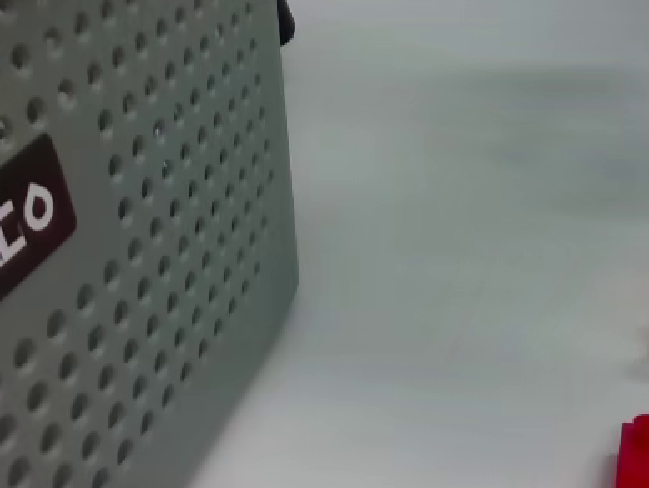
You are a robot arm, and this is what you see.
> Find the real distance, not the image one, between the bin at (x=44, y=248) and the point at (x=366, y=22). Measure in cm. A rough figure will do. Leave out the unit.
47
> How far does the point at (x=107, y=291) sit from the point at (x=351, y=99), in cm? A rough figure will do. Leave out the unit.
32
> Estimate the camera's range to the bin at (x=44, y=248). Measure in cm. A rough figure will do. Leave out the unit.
20
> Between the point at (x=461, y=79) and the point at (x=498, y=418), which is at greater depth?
point at (x=461, y=79)
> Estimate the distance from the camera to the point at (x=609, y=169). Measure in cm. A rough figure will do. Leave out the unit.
43
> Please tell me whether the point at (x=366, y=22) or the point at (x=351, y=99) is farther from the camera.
point at (x=366, y=22)
